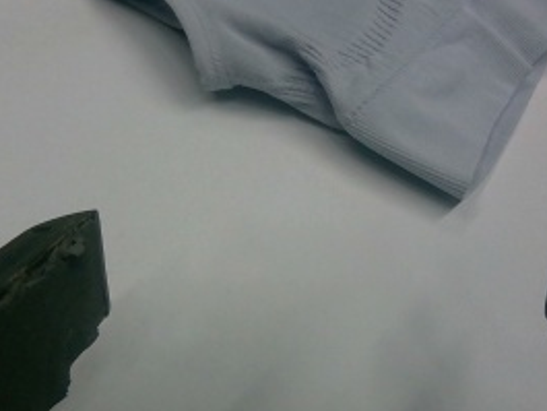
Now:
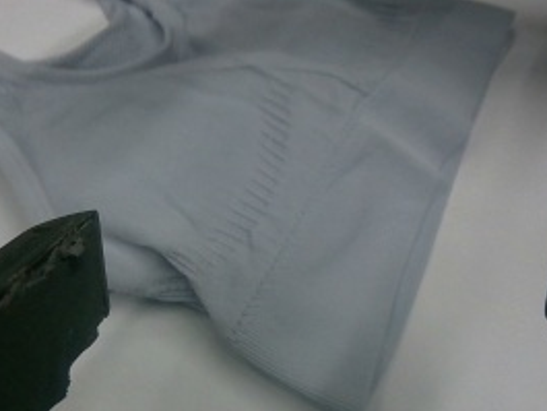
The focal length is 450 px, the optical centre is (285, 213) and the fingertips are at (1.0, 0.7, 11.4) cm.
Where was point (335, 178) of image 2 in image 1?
[440, 43]
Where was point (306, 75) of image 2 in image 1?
out of view
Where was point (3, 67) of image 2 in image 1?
out of view
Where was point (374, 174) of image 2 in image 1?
[473, 51]
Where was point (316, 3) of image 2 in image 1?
out of view
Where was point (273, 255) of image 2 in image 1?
[389, 74]
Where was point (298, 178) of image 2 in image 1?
[409, 35]
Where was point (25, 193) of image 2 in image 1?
[177, 0]
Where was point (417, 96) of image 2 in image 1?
[513, 7]
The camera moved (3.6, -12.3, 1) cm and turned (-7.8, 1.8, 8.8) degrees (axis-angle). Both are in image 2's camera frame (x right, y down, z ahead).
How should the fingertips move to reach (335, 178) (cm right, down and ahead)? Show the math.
Match in image 1: (440, 43)
Lens distortion: small
With the camera's turn undone = (440, 43) rotated by (7.8, -1.8, -8.8) degrees = (400, -52)
Shift in y = -52 − 178 = -230 px
Pixels from centre = -52 − 213 = -265 px
Depth = (focal length × move down − pixels from centre × move ahead) ÷ shift = (450 × (-12.3) − (-265) × 1) ÷ (-230) = (-5535 − (-265)) ÷ (-230) = -5270 ÷ (-230) = 22.9 cm
Right of the camera = (x − centre x) × depth ÷ focal length = (335 − 285) × 22.9 ÷ 450 = 2.5 cm
Down from the camera = (y − centre y) × depth ÷ focal length = (178 − 213) × 22.9 ÷ 450 = -1.8 cm
Offset = (right, down, depth) − fingertips = (2.5, -1.8, 22.9) − (1.0, 0.7, 11.4) = (1.5, -2.5, 11.5) cm
Would the fingertips close on that exact spot? no
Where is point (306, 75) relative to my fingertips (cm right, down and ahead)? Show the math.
Match in image 1: out of view, so can't triangulate
Depth by eye ≈ 24.9 cm
Right of the camera = (x − centre x) × depth ÷ focal length = (306 − 285) × 24.9 ÷ 450 = 1.2 cm
Down from the camera = (y − centre y) × depth ÷ focal length = (75 − 213) × 24.9 ÷ 450 = -7.6 cm
Offset = (right, down, depth) − fingertips = (1.2, -7.6, 24.9) − (1.0, 0.7, 11.4) = (0.2, -8.3, 13.5) cm
Would the fingertips close on that exact spot? no
